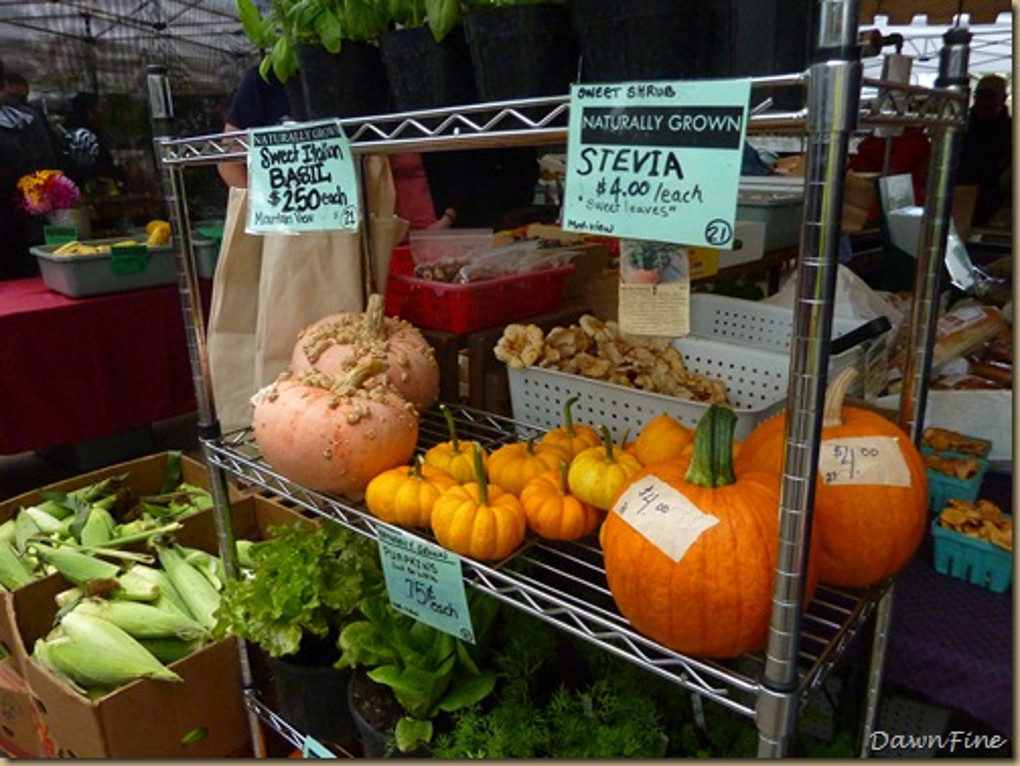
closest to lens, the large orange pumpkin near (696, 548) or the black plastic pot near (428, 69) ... the large orange pumpkin
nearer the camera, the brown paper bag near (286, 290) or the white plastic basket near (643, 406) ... the white plastic basket
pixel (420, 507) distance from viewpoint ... 1.126 meters
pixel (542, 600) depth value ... 1.039 meters
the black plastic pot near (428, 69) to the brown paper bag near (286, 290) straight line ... 0.438 meters
